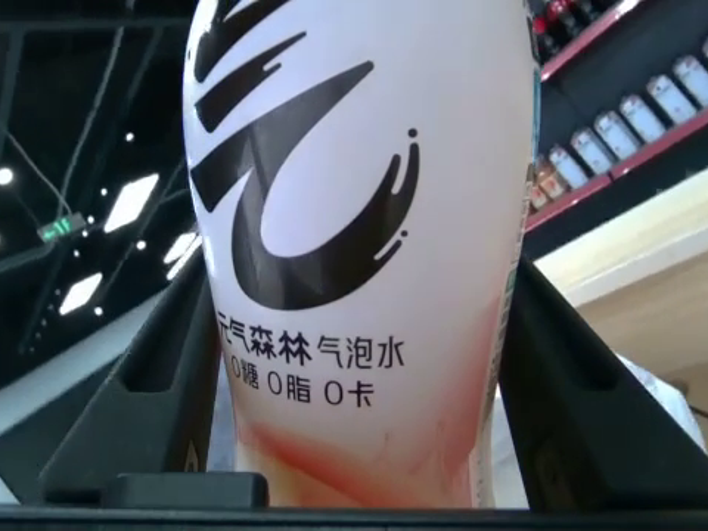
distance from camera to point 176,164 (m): 4.12
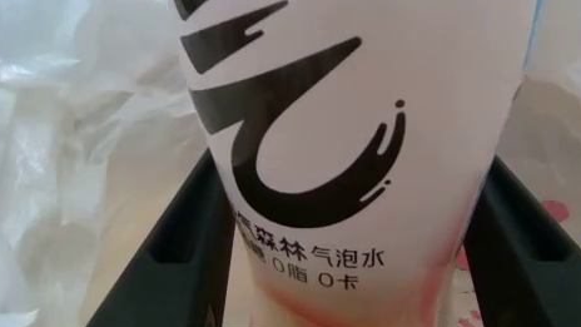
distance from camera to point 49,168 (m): 0.12
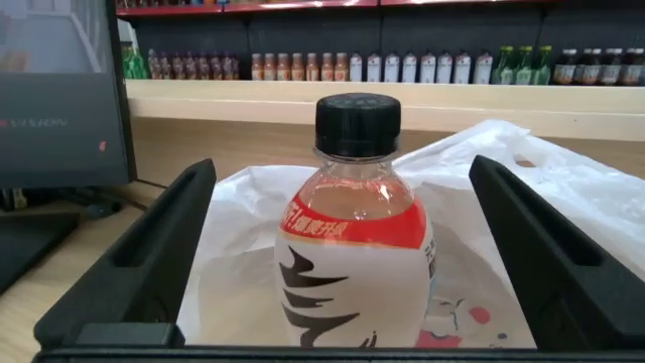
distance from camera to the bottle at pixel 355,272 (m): 0.11
